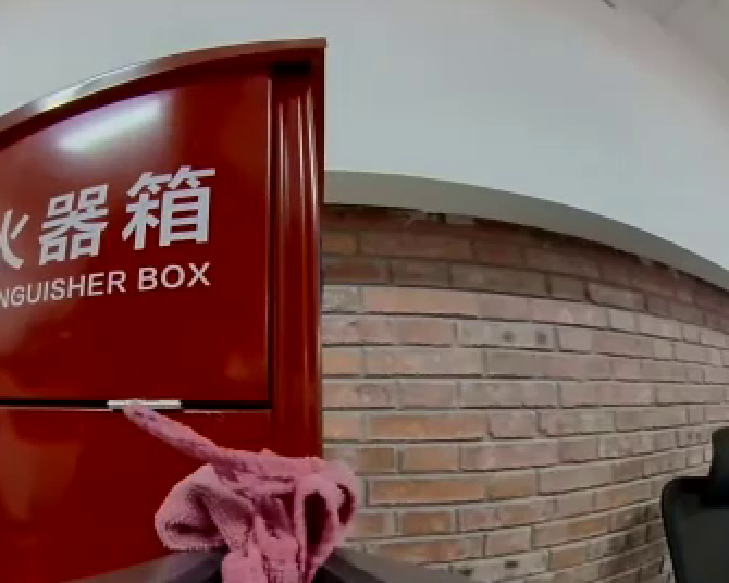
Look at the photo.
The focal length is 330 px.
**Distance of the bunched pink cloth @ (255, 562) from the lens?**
Somewhere near 0.066 metres.

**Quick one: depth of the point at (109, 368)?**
0.120 metres.

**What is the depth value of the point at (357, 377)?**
Roughly 0.584 metres.

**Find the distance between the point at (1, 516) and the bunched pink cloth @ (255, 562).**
Approximately 0.167 metres.

